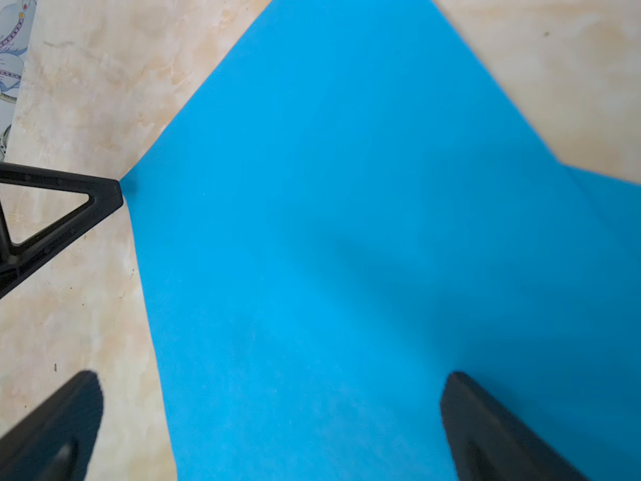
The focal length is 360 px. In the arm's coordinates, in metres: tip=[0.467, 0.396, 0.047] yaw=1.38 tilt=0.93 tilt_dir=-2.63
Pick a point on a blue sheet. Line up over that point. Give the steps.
Blue sheet: at (373, 241)
Spot straight below the gripper: (335, 377)
Error right in the picture ≈ 0.015 m
Error up in the picture ≈ 0.042 m
Picture right, in the arm's axes = (cos(yaw), sin(yaw)) = (cos(1.38), sin(1.38)) = (0.190, 0.982)
Picture up, in the arm's axes = (-sin(yaw), cos(yaw)) = (-0.982, 0.190)
Move = error right · picture right + error up · picture up = 0.015 · (0.190, 0.982) + 0.042 · (-0.982, 0.190) = (-0.038, 0.023) m
Goal = tip + move = (0.467, 0.396) + (-0.038, 0.023) = (0.429, 0.419) m
Length of the move = √((-0.038)² + 0.023²) = 0.044 m
Already lined up (within 0.02 m)? 0.044 ≥ 0.02, so no
